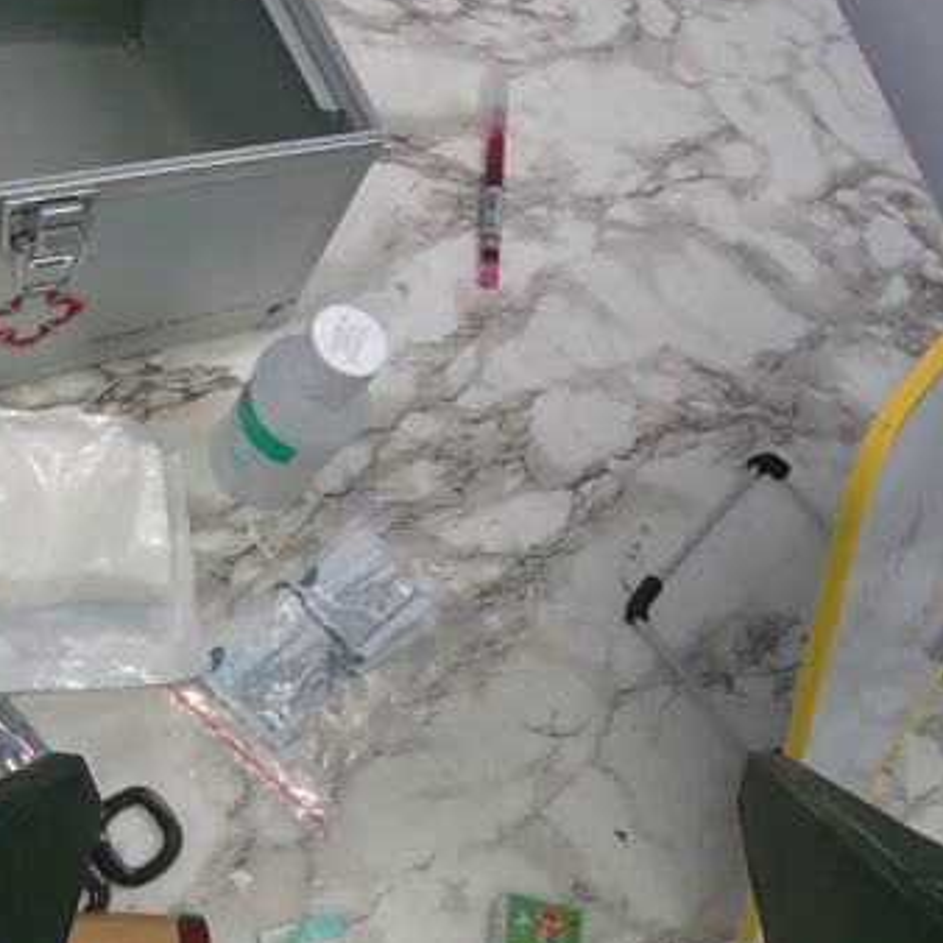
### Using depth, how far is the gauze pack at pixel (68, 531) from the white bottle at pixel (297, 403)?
9.7cm

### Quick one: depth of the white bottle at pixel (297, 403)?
39.5cm

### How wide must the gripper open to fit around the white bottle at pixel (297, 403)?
4.3cm

